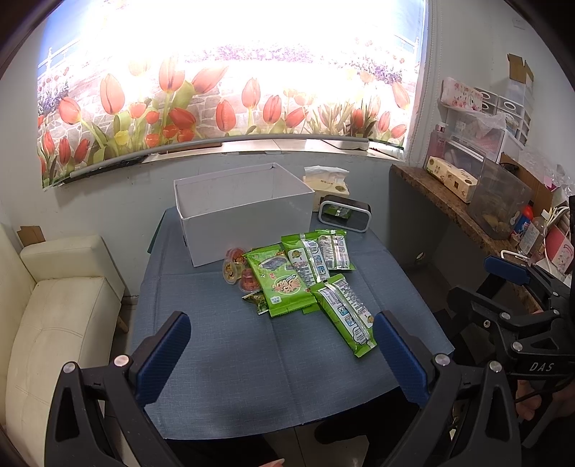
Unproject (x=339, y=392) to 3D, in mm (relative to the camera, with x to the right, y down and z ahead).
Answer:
(82, 212, 267)

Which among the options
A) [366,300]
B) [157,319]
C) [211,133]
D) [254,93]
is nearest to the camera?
[157,319]

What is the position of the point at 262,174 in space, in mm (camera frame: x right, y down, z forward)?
(-60, -210, 601)

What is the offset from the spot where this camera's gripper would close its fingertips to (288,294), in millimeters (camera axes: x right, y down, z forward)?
(8, 37, 212)

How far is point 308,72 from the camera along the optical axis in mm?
518

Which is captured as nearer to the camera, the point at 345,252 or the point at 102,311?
the point at 345,252

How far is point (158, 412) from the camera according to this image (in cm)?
21.0

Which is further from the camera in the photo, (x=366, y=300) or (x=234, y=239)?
(x=234, y=239)

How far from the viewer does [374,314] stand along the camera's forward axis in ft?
1.232

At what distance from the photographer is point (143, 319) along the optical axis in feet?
1.069

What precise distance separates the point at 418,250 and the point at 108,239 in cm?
168.6

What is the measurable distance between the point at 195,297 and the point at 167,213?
340 mm

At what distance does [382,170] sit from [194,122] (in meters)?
0.726

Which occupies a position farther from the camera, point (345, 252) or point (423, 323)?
point (345, 252)

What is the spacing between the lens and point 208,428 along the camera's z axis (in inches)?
8.27

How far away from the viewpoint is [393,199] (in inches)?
35.99

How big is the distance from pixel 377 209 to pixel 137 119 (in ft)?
3.280

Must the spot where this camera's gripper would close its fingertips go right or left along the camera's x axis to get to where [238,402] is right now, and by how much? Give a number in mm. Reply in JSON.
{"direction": "left", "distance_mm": 62}

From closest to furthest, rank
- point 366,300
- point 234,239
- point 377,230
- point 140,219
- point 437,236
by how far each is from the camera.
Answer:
point 366,300, point 234,239, point 140,219, point 377,230, point 437,236

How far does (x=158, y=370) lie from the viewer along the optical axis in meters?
0.070

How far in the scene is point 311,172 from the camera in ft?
1.872

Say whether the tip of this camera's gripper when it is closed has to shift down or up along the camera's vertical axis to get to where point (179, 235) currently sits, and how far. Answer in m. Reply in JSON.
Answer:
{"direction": "up", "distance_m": 0.067}

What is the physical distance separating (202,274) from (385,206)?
33.28 inches

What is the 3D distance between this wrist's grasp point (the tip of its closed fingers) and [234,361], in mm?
226

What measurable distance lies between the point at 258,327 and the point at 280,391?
0.113m

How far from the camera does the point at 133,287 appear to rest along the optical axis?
0.906 m

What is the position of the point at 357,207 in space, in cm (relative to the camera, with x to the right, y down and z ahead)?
(18.8, -10.5, 53.8)
